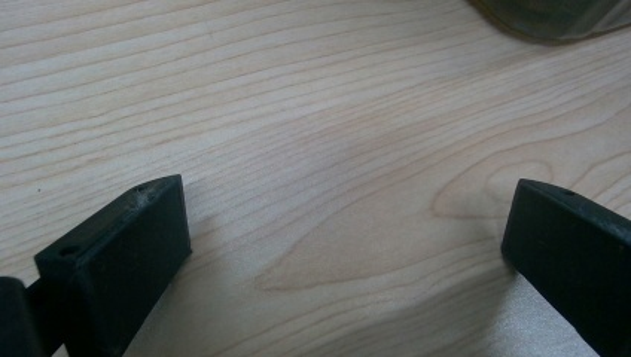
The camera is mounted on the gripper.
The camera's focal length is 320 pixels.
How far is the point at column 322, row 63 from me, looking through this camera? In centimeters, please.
Close to 12.4 cm.

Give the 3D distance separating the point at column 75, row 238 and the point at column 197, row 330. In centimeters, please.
About 4.3 cm.

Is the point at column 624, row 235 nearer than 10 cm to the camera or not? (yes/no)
yes

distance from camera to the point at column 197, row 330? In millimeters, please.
Depth: 85 mm.

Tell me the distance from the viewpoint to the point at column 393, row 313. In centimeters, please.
About 8.7 cm.

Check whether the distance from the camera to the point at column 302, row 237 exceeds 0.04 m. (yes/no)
yes

